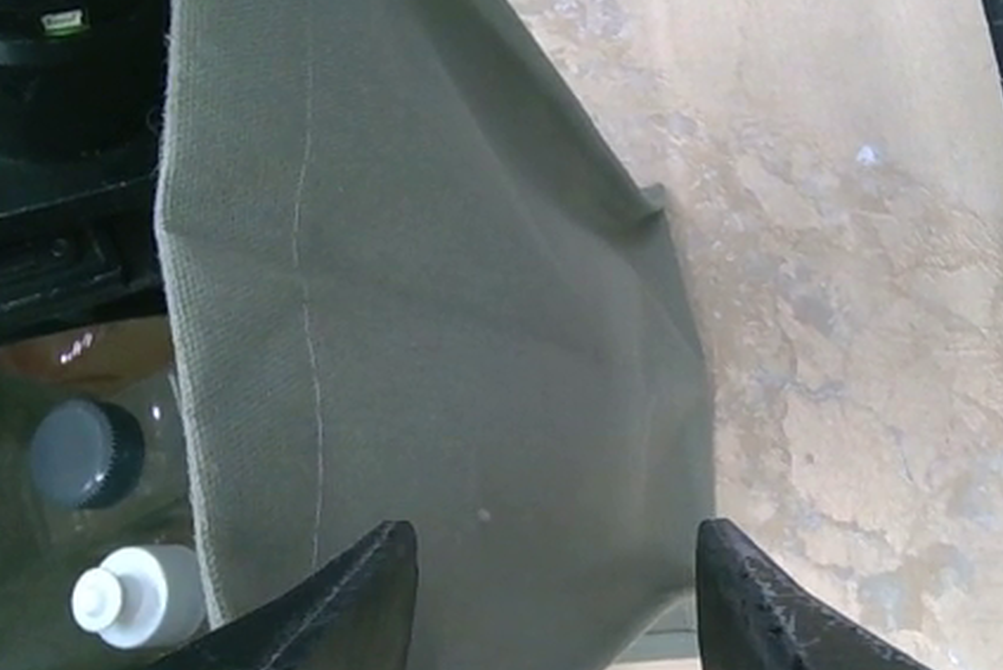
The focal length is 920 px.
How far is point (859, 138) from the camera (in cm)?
41.6
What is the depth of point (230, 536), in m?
0.135
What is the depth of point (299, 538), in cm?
14.7
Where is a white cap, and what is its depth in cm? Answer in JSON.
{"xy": [145, 597], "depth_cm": 27.1}
